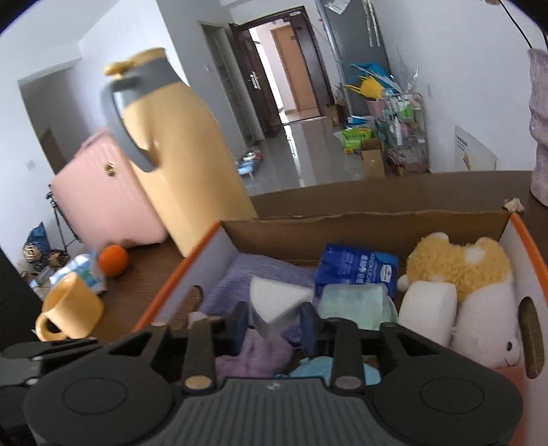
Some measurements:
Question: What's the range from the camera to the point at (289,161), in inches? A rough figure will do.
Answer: 111 inches

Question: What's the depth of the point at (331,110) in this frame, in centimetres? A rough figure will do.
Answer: 332 centimetres

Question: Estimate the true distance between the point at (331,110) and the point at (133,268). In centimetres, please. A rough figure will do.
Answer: 370 centimetres

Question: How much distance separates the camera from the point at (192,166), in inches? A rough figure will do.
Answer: 12 inches

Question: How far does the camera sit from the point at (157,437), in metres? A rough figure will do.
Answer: 0.04 metres

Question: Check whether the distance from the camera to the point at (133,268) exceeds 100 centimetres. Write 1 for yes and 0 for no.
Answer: 0

